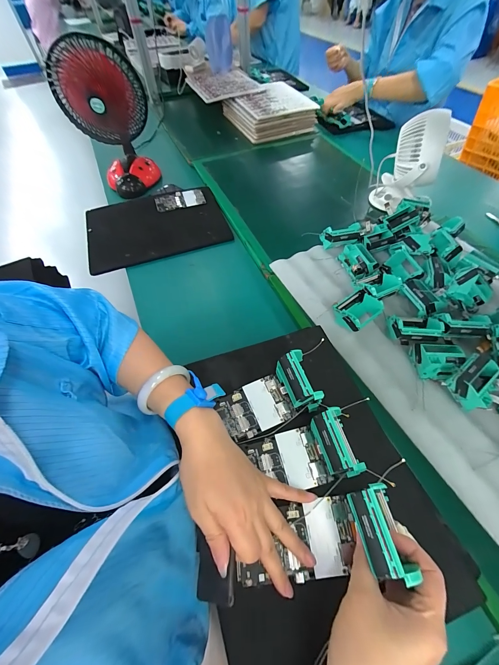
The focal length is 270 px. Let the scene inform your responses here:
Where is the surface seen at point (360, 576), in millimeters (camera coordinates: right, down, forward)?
(95, 209, 233)

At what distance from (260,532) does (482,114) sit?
172.0 centimetres

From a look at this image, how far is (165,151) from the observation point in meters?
0.812

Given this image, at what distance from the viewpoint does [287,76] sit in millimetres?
1002

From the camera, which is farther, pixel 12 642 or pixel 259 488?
pixel 259 488

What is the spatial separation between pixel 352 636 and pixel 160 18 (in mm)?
1603

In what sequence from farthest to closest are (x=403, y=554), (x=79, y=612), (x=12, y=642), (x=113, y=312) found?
(x=113, y=312) > (x=403, y=554) > (x=79, y=612) > (x=12, y=642)

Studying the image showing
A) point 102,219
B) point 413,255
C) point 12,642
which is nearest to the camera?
point 12,642

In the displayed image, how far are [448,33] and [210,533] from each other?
1.163 meters

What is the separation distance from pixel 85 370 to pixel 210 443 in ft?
0.533

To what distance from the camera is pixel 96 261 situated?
588 millimetres

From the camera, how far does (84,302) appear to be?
0.309 meters

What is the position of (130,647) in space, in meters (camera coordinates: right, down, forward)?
(-0.087, 0.231, 0.200)

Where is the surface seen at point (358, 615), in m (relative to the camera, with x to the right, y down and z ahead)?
(0.087, 0.224, 0.215)

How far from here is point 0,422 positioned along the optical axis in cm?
16.9

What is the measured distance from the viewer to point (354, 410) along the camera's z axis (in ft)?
1.189

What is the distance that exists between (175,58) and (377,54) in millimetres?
687

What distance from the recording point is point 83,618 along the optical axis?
18.0 cm

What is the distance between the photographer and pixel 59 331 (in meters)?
0.274

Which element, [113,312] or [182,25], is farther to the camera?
[182,25]

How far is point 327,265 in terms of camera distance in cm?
56.4

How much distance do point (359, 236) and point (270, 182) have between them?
1.151 ft

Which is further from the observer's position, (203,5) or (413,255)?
(203,5)
